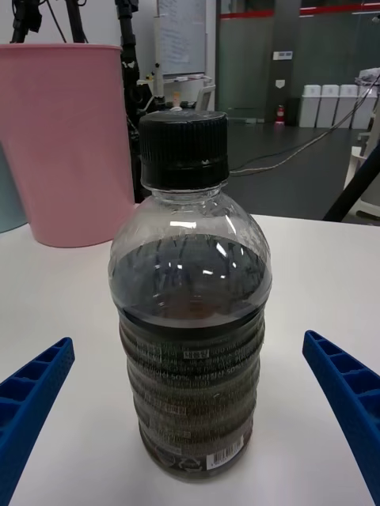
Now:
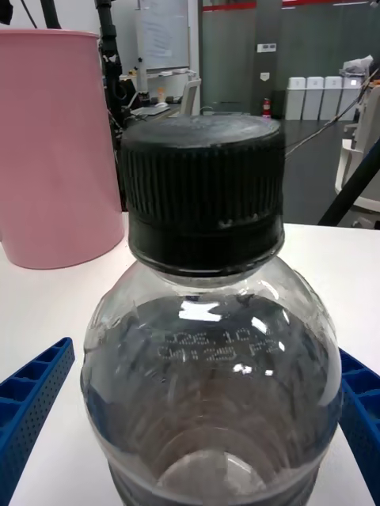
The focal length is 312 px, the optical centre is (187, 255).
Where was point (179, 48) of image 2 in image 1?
[195, 54]
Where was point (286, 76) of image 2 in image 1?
[301, 83]
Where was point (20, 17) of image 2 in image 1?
[45, 24]
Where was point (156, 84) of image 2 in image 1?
[171, 89]
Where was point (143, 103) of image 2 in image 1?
[159, 107]
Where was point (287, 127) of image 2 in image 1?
[300, 134]
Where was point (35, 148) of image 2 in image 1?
[64, 141]
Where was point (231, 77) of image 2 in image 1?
[246, 83]
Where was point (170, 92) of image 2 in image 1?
[185, 97]
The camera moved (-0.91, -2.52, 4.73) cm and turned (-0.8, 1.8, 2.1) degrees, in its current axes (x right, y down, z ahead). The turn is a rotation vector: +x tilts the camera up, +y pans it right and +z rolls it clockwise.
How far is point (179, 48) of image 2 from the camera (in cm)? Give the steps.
Same point in image 1: (195, 54)
Lens distortion: too large to triangulate
Estimated depth ≈ 386.6 cm
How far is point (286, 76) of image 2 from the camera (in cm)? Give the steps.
Same point in image 1: (301, 83)
Lens distortion: too large to triangulate
Estimated depth ≈ 552.7 cm
